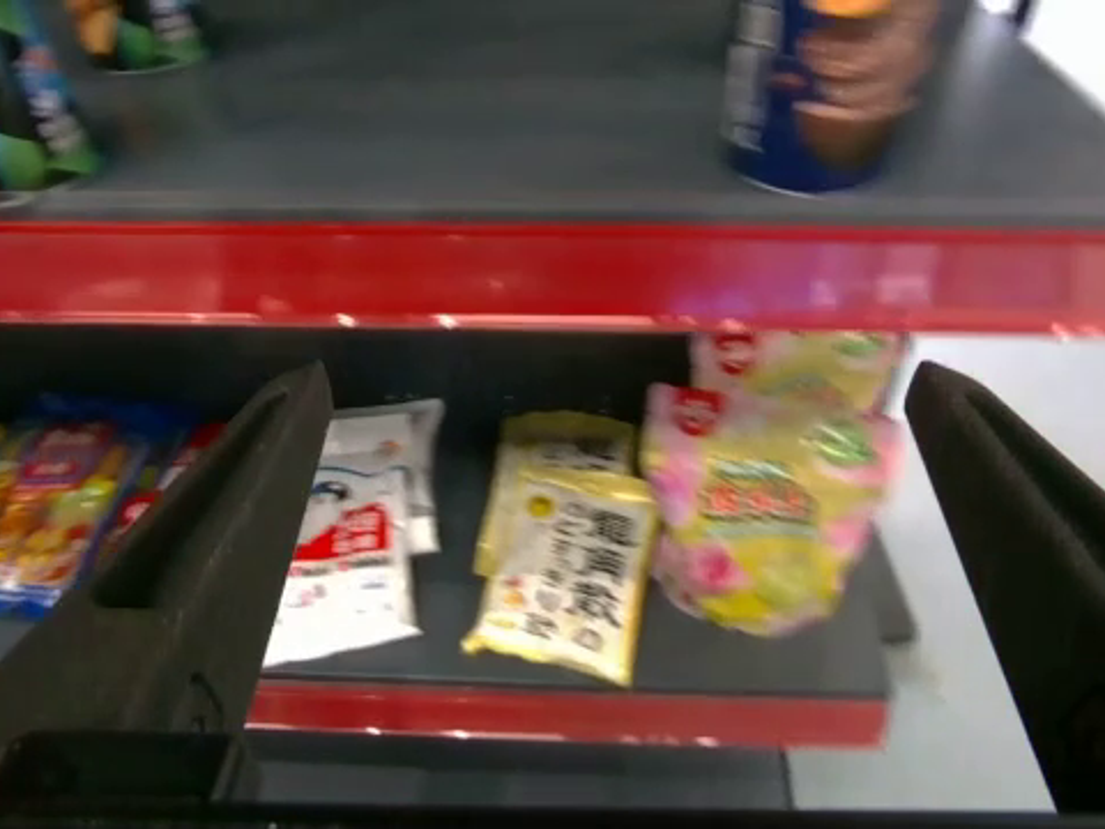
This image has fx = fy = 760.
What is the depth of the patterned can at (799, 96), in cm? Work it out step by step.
Actual size ~ 6.6 cm
Edge pixels: (726, 96), (912, 96)
Apparent size = 912 - 726 = 186 px
Depth = focal length * actual size / apparent size = 760 * 6.6 / 186 = 27.0 cm
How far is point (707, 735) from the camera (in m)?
0.611
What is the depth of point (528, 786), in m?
0.934
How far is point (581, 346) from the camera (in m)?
0.745
